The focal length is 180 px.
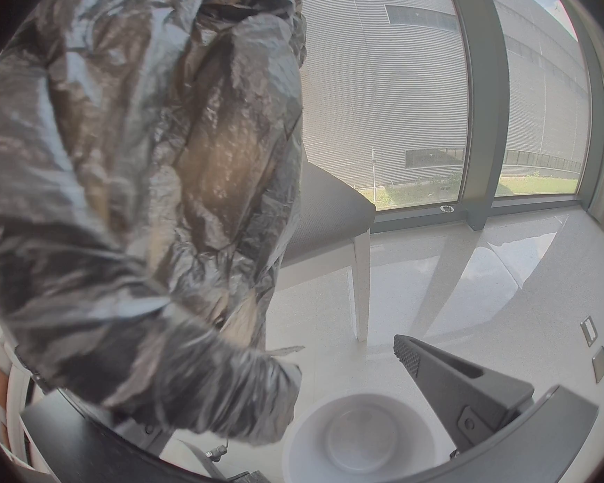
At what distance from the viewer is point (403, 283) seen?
58.1cm

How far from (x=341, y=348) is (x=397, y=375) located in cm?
17.9

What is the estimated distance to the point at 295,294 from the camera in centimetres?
67.7

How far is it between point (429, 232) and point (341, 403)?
80.2cm

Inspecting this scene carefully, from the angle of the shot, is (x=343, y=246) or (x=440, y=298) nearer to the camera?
(x=343, y=246)

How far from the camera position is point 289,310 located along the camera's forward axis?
0.628 m

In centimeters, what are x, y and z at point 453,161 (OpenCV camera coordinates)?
(69.5, -37.9, 63.0)

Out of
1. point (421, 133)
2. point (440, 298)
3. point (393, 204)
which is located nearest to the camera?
point (440, 298)

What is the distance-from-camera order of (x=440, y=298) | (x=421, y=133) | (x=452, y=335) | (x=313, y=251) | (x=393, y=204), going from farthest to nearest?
(x=393, y=204) > (x=421, y=133) > (x=440, y=298) > (x=452, y=335) > (x=313, y=251)

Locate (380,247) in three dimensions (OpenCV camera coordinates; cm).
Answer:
(34.2, 2.5, 74.3)

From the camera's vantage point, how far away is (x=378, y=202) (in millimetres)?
824

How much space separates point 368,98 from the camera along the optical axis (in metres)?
0.549

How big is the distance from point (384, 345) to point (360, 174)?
0.669 metres

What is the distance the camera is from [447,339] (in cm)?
38.9

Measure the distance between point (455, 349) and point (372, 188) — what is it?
2.308ft

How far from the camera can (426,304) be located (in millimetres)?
496

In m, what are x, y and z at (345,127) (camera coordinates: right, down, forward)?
(0.169, -0.450, 0.632)

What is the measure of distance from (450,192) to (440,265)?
419 mm

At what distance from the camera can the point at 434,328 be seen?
42.8cm

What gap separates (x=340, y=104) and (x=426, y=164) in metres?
0.457

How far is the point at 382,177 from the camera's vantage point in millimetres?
741

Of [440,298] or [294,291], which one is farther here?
[294,291]

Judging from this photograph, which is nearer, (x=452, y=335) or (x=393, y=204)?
(x=452, y=335)
